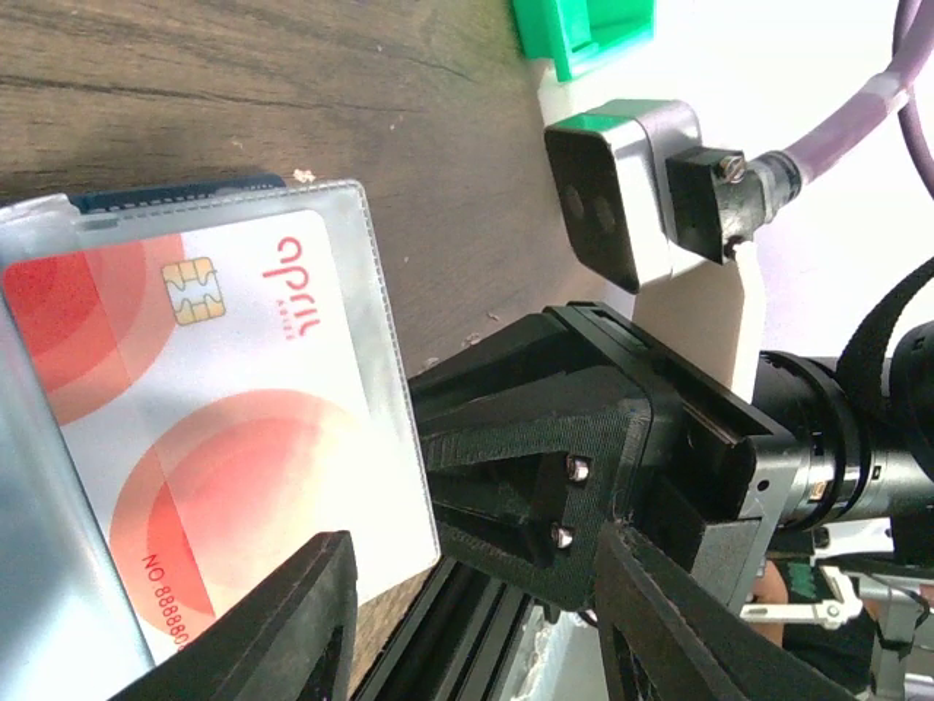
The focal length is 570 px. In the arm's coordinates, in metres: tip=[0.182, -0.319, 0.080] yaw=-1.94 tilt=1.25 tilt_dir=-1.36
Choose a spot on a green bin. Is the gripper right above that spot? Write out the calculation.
Green bin: pixel (572, 32)
Where the gripper would land: (237, 541)
Error right in the picture ~ 0.221 m
Error up in the picture ~ 0.252 m
Picture right, in the arm's axes = (cos(yaw), sin(yaw)) = (cos(-1.94), sin(-1.94)) = (-0.361, -0.933)
Picture up, in the arm's axes = (-sin(yaw), cos(yaw)) = (0.933, -0.361)
Move = error right * picture right + error up * picture up = 0.221 * (-0.361, -0.933) + 0.252 * (0.933, -0.361) = (0.155, -0.297) m
Target = tip + move = (0.182, -0.319) + (0.155, -0.297) = (0.337, -0.616) m
Distance to move = sqrt(0.155**2 + (-0.297)**2) = 0.335 m
Lined up (within 0.02 m)? 0.335 >= 0.02, so no
